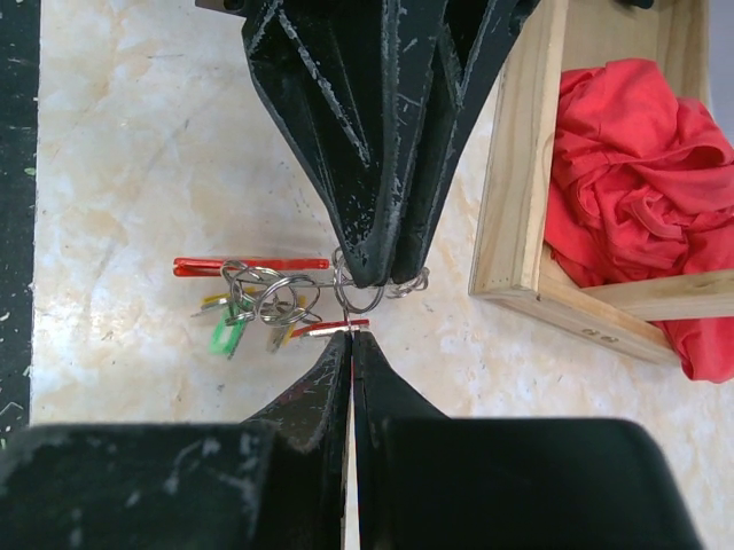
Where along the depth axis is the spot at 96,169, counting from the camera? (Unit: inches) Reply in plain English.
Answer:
Looks like 9.1 inches.
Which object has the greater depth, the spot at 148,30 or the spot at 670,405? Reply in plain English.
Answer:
That's the spot at 670,405.
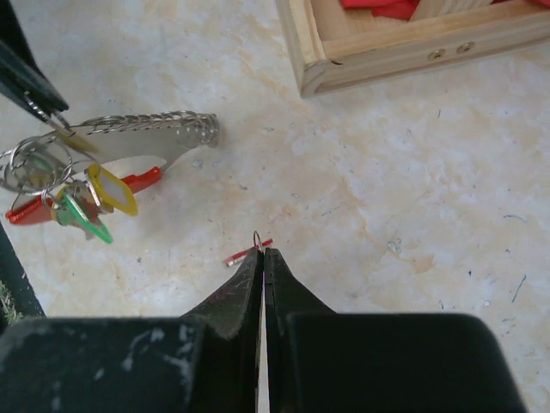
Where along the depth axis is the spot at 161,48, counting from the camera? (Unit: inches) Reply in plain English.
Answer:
Looks like 11.6 inches.
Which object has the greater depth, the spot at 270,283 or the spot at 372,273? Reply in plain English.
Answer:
That's the spot at 372,273.
